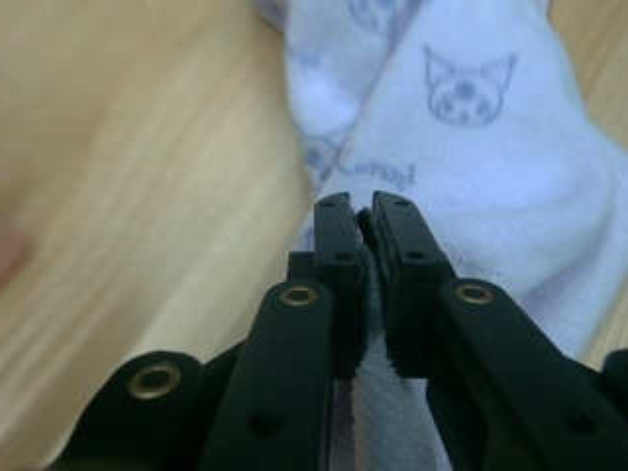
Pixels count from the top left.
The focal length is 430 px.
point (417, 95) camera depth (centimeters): 14
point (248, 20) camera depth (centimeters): 20
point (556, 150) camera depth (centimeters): 14
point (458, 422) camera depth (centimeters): 7
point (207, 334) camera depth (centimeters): 14
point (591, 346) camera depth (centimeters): 12
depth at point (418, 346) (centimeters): 8
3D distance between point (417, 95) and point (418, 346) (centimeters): 9
